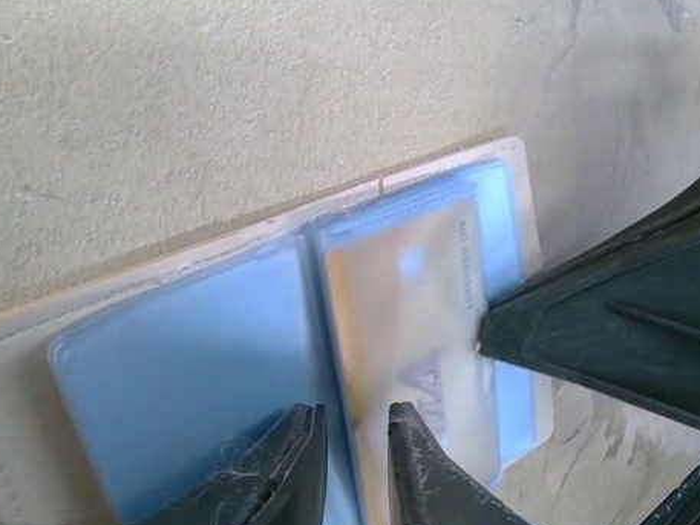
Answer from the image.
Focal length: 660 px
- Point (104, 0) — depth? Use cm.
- About 11.9 centimeters
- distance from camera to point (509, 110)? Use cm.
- About 20.4 centimeters
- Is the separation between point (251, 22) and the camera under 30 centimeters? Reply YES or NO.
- YES
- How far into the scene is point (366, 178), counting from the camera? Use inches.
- About 6.5 inches
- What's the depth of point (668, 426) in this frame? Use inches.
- About 12.8 inches
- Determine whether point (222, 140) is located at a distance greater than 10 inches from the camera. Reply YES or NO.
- NO
